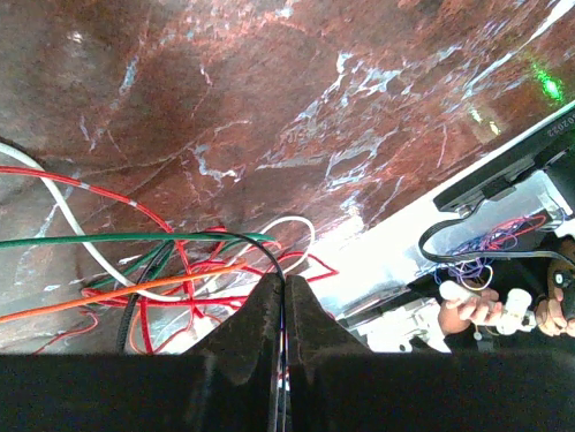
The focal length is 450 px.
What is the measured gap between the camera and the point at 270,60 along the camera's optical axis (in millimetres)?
113

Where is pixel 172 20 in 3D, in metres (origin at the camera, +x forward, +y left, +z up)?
(0.090, 0.023, 0.039)

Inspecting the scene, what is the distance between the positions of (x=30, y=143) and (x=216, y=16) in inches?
2.01

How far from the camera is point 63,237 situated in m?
0.137

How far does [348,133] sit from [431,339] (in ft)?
3.677

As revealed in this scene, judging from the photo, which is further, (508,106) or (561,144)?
(561,144)

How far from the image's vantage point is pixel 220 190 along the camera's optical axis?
0.166 metres

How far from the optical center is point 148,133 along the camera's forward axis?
0.386 ft

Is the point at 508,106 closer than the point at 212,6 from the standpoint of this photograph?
No

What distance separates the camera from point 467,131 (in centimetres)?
22.7

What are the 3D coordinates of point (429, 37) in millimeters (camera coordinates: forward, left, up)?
(134, -42, 53)

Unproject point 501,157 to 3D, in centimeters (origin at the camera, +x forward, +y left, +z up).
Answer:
(29.5, -14.0, 3.8)

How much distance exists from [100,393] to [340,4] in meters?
0.100

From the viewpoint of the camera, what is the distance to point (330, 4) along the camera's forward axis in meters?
0.105

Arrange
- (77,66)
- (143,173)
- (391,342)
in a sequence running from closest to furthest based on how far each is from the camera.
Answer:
(77,66) < (143,173) < (391,342)

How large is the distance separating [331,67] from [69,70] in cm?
6.8

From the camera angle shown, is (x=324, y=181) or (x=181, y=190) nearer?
(x=181, y=190)

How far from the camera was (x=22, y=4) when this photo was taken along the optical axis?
7.4 cm

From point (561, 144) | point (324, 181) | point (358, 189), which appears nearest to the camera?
point (324, 181)

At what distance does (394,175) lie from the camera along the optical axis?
0.239m

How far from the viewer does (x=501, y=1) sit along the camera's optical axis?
0.134 meters

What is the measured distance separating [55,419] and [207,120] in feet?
0.336
